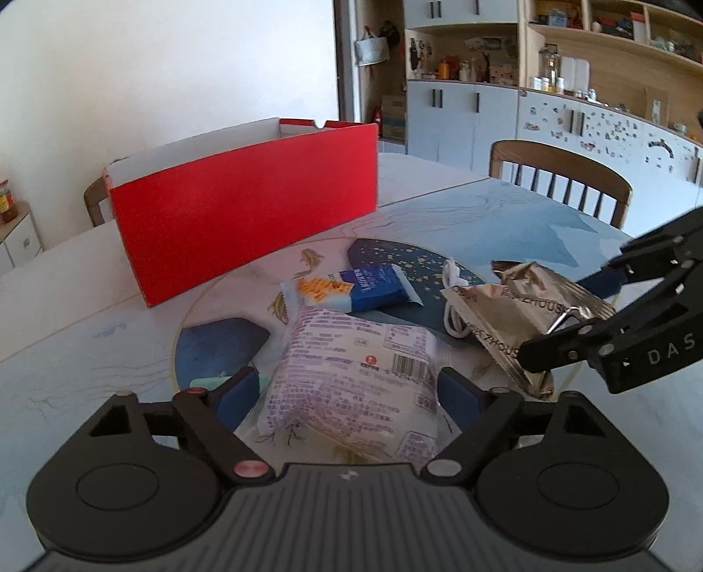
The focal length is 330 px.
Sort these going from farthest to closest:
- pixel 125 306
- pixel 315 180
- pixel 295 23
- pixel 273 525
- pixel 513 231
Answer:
pixel 295 23
pixel 513 231
pixel 315 180
pixel 125 306
pixel 273 525

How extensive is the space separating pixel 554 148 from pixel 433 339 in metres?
0.92

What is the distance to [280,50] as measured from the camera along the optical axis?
3.249 ft

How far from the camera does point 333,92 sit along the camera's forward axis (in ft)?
3.97

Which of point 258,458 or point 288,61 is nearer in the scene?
point 258,458

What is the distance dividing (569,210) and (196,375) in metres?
0.52

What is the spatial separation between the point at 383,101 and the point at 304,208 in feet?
9.10

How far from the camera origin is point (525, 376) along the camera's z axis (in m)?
0.15

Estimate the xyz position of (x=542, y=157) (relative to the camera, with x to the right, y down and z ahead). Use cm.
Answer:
(56.6, -39.4, 77.6)

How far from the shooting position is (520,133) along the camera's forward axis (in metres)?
1.71

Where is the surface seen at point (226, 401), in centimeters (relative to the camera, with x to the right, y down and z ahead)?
(-4.1, 3.7, 10.2)

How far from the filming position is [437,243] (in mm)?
321

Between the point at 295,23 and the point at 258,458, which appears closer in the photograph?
the point at 258,458

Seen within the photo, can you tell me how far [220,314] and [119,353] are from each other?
0.09 metres

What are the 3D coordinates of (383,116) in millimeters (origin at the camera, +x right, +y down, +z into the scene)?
(317, -1575, 2637)

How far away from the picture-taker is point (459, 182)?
501mm

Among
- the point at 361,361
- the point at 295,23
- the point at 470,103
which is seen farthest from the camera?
the point at 470,103

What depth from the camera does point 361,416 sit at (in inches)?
4.81

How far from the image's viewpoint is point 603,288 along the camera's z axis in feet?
0.55

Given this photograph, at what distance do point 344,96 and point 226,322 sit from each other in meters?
3.24

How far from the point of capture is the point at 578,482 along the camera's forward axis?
4.5cm

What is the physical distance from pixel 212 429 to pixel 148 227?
20.8cm

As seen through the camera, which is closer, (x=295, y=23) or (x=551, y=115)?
(x=295, y=23)
